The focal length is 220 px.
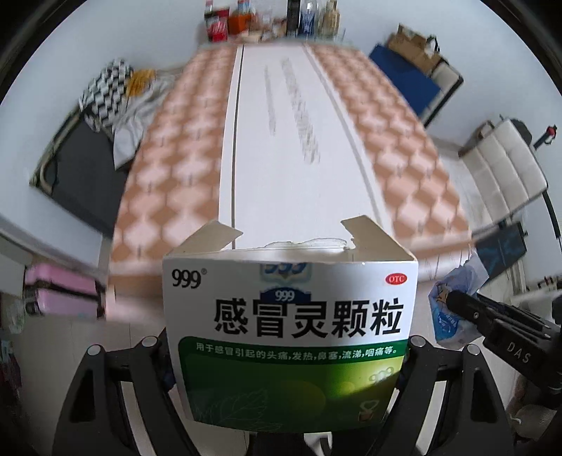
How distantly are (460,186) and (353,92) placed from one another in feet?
2.578

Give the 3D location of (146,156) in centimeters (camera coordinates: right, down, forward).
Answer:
(-29.8, -18.2, 38.4)

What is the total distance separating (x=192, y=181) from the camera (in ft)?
1.190

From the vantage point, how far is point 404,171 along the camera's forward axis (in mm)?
401

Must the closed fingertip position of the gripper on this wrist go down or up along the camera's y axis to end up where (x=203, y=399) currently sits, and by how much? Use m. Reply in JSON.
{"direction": "down", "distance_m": 0.029}

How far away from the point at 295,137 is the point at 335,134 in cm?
9.2

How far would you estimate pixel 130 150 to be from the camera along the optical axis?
30.60 inches

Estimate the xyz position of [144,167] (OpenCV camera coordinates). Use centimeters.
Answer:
(-29.1, -15.1, 37.2)

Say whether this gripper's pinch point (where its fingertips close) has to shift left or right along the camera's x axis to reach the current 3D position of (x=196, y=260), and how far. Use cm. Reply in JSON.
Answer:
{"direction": "left", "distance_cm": 2.8}

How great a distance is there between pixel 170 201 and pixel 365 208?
1.142ft

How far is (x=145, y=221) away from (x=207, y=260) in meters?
0.346

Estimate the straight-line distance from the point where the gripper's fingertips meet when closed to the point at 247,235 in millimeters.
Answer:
212

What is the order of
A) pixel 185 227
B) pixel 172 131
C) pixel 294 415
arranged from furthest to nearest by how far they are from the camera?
pixel 172 131, pixel 185 227, pixel 294 415

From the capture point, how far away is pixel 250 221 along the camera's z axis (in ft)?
1.117

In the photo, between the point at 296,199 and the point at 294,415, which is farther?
the point at 296,199

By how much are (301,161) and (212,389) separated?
1.276 feet

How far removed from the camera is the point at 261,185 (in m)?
0.365

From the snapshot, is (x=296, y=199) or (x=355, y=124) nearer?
(x=296, y=199)

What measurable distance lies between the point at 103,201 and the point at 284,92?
986 millimetres

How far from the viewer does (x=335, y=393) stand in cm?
6.2

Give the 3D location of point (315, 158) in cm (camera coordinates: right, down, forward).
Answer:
(6.6, -15.5, 39.3)

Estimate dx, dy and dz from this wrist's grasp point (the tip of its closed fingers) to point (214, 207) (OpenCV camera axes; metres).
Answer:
(-0.112, -0.087, 0.216)

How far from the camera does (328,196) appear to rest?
36.4 centimetres

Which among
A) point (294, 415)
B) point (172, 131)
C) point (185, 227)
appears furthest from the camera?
point (172, 131)

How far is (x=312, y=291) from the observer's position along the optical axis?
64 millimetres

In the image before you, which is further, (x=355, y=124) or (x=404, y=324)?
(x=355, y=124)

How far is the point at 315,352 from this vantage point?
63mm
